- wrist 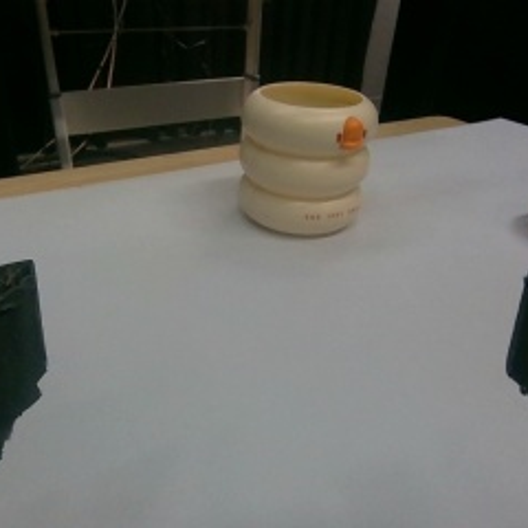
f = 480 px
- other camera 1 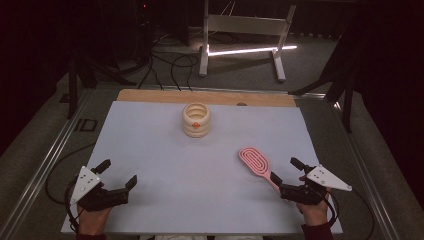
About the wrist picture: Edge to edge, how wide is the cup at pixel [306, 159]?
0.096 meters
